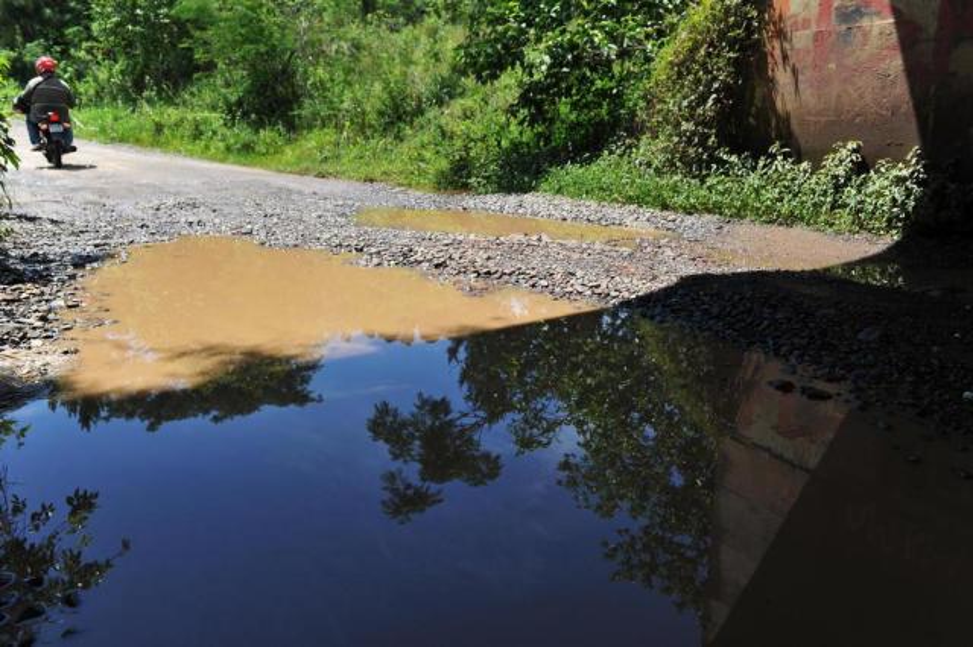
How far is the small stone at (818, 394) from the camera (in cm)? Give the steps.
Edges: (800, 388), (833, 398)
Physical size: about 18.5 cm
Apparent size = sqrt((833 - 800)^2 + (398 - 388)^2) = 34 px
Focal length: about 760 px
Depth = focal length * physical size / apparent size = 760 * 18.5 / 34 = 413.5 cm
